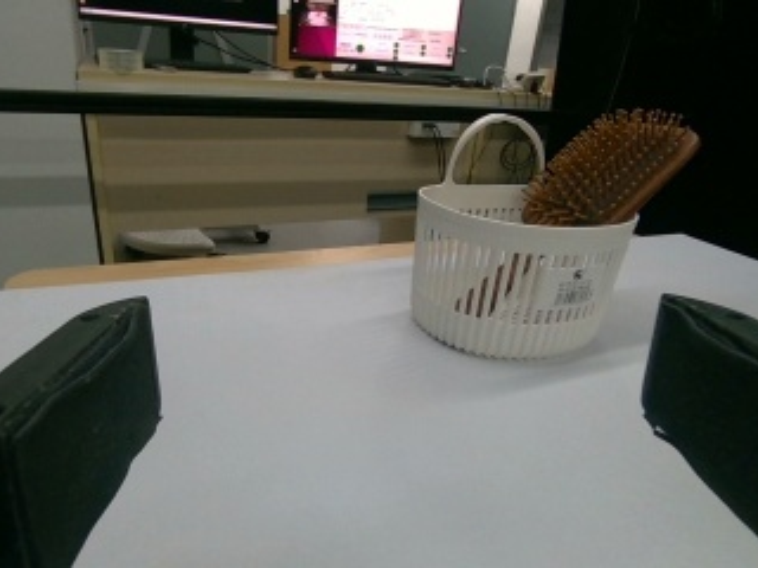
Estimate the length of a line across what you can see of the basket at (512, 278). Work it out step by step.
True span ≈ 14.1 cm
Edge pixels: (418, 209), (613, 276)
Span in the image = √((613 − 418)² + (276 − 209)²) = 206 px
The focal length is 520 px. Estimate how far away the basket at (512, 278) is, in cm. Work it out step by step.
Distance from the camera = focal length × true span ÷ span in the image = 520 × 14.1 ÷ 206 = 35.6 cm
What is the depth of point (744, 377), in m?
0.070
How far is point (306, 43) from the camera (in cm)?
172.2
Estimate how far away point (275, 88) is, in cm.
139.4
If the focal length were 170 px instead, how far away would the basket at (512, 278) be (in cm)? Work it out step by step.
Distance from the camera = focal length × true span ÷ span in the image = 170 × 14.1 ÷ 206 = 11.6 cm
